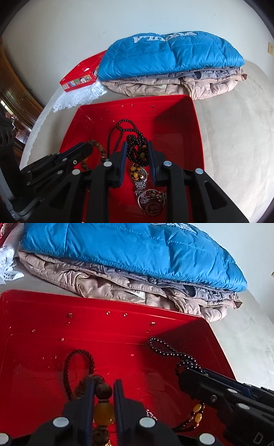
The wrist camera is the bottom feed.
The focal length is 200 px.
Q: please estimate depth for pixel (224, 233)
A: approximately 0.605 meters
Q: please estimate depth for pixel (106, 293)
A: approximately 0.301 meters
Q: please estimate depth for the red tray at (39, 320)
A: approximately 0.195 meters
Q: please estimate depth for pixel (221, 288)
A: approximately 0.389 meters
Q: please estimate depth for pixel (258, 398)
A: approximately 0.131 meters
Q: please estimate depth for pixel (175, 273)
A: approximately 0.328 meters
